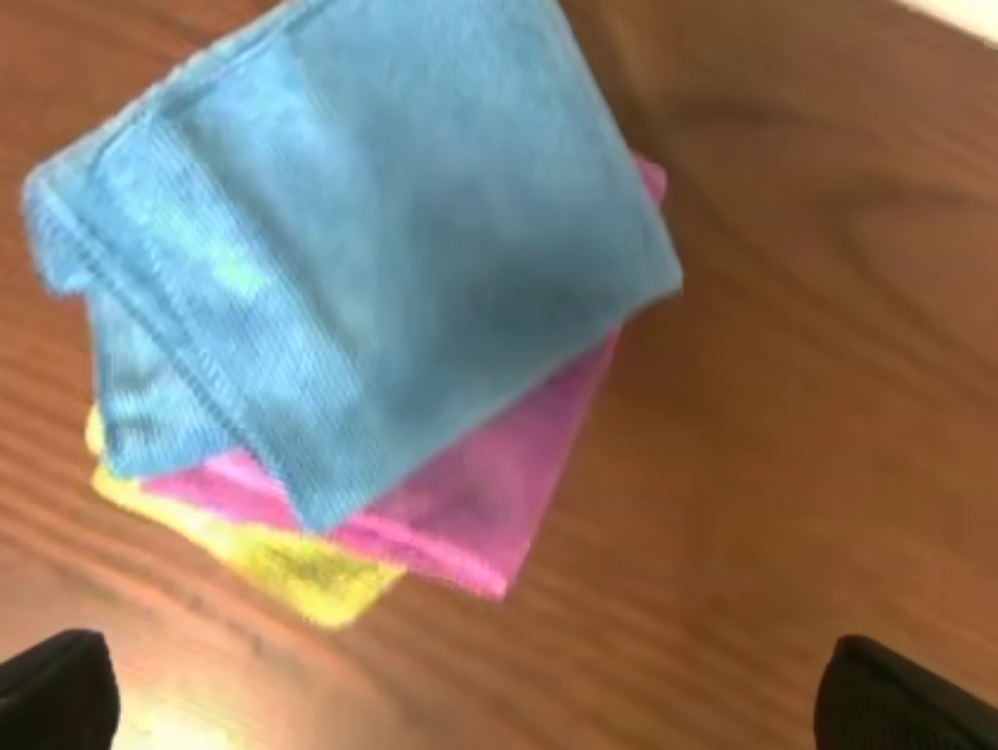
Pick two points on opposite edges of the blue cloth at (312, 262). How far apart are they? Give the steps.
Real size ≈ 16.7 cm
Edges: (97, 391), (596, 93)
Size in the image = √((596 - 97)² + (391 - 93)²) = 581 px
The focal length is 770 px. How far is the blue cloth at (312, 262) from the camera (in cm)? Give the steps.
Distance from the camera = focal length × real size / size in the image = 770 × 16.7 / 581 = 22.1 cm
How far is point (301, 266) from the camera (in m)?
0.20
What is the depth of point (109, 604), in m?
0.28
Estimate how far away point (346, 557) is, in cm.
24.5
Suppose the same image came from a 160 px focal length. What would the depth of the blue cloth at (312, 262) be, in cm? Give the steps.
Distance from the camera = focal length × real size / size in the image = 160 × 16.7 / 581 = 4.6 cm
